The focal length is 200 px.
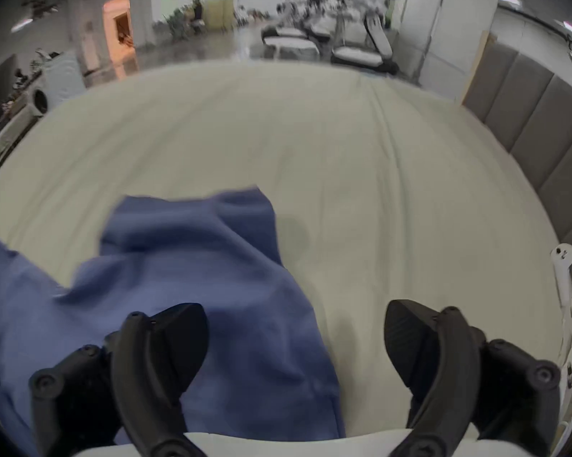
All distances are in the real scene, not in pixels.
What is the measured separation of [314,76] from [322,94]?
14.0 cm

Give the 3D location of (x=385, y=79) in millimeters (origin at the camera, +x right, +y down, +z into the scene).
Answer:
(332, -499, 507)

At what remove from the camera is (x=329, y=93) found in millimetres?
350

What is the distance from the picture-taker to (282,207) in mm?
178

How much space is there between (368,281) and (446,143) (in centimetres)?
34.7

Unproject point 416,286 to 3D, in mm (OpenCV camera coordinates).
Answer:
(107, 50, 142)

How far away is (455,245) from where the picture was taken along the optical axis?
0.165m

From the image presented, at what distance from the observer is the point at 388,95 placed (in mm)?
393

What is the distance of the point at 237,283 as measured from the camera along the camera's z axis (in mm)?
174

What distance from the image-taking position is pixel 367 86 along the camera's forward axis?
1.370 ft

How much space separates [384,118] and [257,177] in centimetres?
27.3

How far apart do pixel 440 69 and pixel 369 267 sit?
116.96 inches

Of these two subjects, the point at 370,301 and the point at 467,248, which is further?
the point at 467,248

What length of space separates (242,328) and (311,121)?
27.4cm

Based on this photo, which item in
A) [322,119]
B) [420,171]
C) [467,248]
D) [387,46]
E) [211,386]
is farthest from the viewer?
[387,46]

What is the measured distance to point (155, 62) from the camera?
2550mm

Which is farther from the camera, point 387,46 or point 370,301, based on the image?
point 387,46

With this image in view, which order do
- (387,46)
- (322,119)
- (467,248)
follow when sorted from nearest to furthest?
1. (467,248)
2. (322,119)
3. (387,46)

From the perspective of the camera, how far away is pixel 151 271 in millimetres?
149

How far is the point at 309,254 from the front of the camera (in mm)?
155

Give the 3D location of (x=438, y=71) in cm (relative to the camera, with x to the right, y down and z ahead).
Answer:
(188.4, -190.9, 152.3)

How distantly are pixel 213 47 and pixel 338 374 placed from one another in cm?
496.6

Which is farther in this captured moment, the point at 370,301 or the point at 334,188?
the point at 334,188
